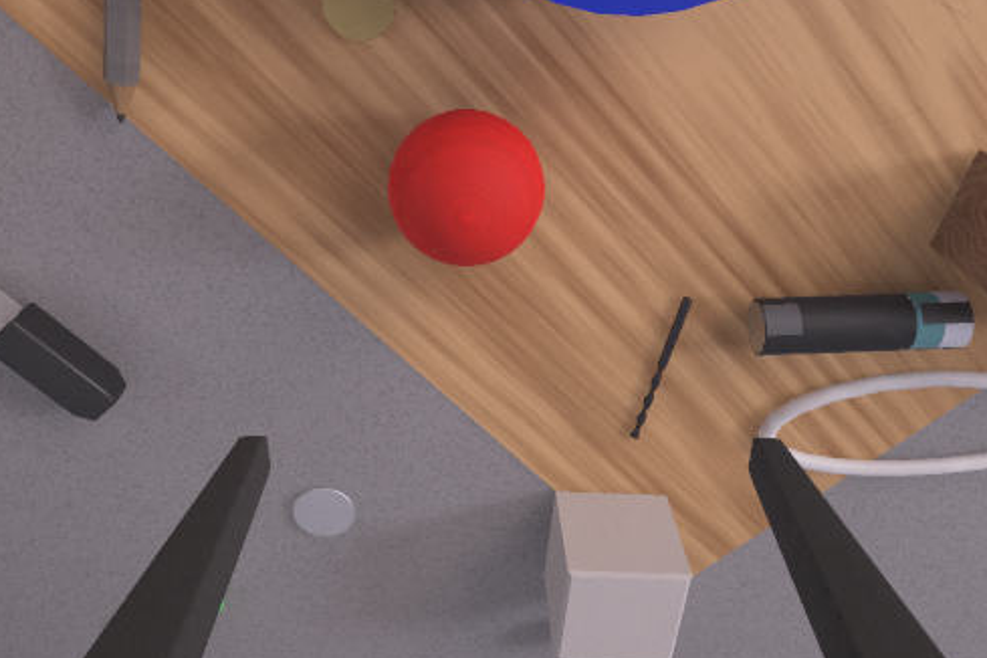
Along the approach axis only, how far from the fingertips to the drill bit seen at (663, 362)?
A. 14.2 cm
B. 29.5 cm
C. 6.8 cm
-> A. 14.2 cm
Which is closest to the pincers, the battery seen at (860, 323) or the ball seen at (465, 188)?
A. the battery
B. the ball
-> B. the ball
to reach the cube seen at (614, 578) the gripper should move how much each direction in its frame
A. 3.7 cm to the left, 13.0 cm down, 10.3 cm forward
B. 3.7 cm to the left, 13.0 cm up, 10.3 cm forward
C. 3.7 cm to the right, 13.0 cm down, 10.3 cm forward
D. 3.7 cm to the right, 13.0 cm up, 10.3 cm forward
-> C. 3.7 cm to the right, 13.0 cm down, 10.3 cm forward
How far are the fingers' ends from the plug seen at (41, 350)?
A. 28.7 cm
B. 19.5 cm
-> B. 19.5 cm
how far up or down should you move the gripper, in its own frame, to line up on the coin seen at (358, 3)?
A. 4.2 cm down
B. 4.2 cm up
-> B. 4.2 cm up
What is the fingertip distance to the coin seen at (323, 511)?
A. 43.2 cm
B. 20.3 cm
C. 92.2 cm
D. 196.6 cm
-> B. 20.3 cm
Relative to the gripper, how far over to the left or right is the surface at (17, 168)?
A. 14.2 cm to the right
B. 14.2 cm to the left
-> B. 14.2 cm to the left
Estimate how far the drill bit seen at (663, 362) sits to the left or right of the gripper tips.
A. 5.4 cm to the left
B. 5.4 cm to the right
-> B. 5.4 cm to the right
